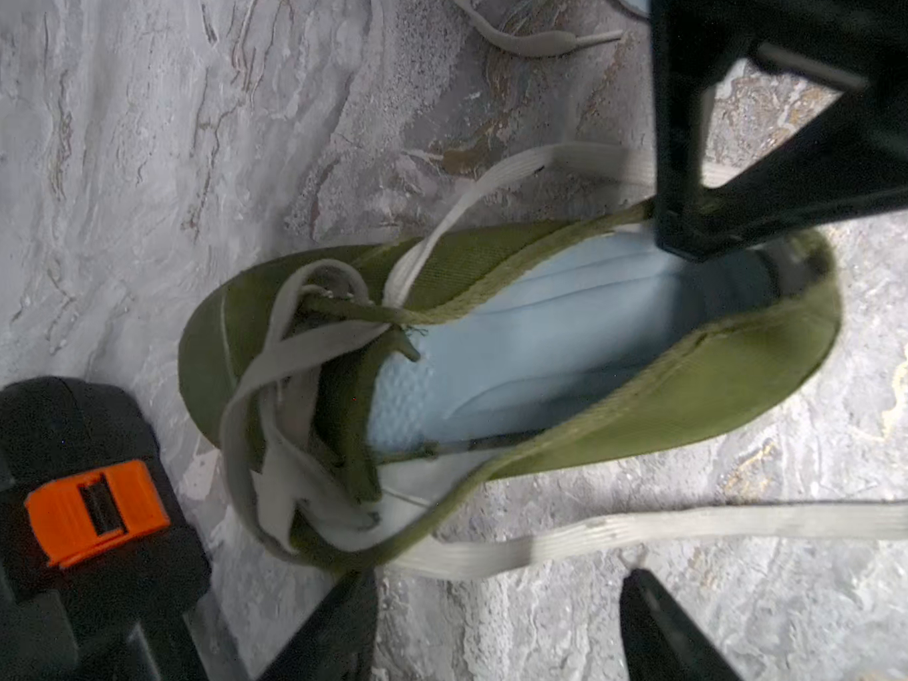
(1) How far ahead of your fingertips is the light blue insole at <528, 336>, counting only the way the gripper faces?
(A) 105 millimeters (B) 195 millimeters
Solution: A
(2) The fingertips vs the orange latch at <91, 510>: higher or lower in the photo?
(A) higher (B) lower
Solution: B
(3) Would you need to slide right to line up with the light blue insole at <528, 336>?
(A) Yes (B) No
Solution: A
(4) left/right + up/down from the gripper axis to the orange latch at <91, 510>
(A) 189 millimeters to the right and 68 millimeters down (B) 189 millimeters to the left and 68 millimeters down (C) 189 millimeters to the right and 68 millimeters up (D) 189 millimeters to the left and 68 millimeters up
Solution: B
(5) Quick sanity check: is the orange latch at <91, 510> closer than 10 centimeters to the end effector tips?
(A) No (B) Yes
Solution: A
